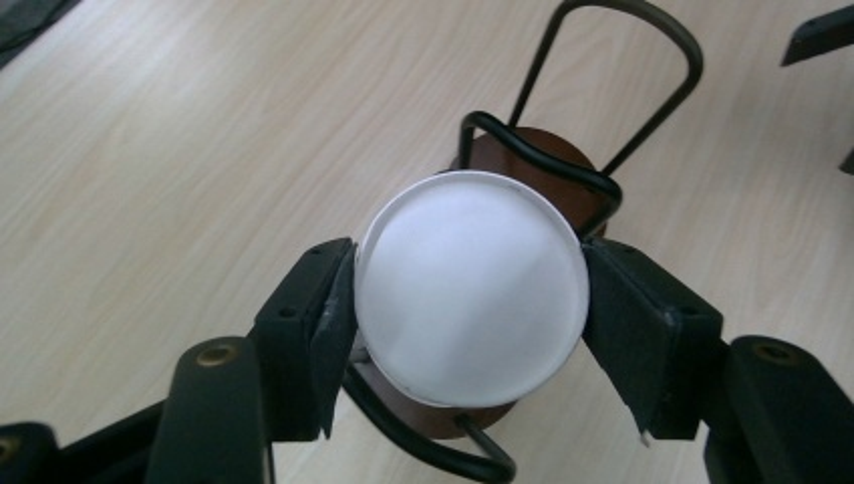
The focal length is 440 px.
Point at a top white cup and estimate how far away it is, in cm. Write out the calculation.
Location: (470, 289)
Endpoints: (471, 170), (471, 408)
Size in the image = 408 - 170 = 238 px
Actual size ≈ 5.0 cm
Distance = focal length * actual size / size in the image = 440 * 5.0 / 238 = 9.2 cm
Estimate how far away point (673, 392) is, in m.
0.07
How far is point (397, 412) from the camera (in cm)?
23.7
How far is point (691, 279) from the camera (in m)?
0.28
